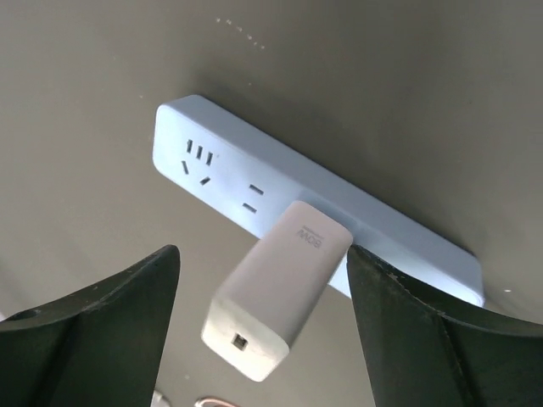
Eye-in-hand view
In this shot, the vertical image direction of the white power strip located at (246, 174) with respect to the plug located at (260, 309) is up.
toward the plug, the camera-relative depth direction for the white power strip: closer
